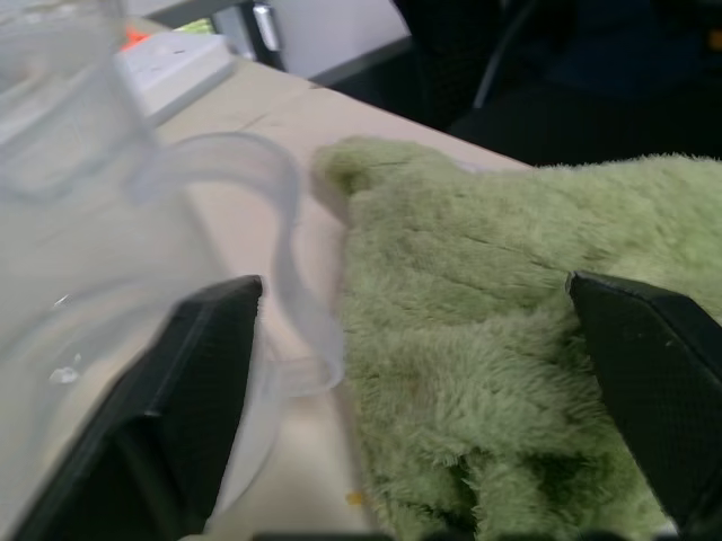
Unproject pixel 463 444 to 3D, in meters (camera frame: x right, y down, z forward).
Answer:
(0.022, 0.036, 0.090)

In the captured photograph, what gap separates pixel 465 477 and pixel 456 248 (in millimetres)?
55

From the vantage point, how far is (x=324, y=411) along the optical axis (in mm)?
135

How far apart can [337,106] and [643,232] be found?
21.7cm

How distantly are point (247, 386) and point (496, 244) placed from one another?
69 millimetres

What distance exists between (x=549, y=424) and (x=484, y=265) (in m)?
0.04

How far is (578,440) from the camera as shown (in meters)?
0.08

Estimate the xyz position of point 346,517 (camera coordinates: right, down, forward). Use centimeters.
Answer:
(-0.3, 6.5, 11.4)

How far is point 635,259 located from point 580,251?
0.01 meters

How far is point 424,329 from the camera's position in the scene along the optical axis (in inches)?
4.28

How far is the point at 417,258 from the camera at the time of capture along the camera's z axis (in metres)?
0.12

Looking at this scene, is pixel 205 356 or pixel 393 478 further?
pixel 393 478

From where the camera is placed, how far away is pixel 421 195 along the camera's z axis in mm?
130

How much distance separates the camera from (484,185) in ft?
0.40

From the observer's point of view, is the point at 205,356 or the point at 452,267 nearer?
the point at 205,356

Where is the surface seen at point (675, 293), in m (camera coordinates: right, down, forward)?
(0.054, 0.004, 0.075)

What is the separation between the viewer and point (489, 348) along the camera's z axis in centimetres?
9.5

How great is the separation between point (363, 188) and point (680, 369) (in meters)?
0.12

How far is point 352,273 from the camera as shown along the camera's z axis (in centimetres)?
13.1

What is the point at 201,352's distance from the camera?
6.8 cm
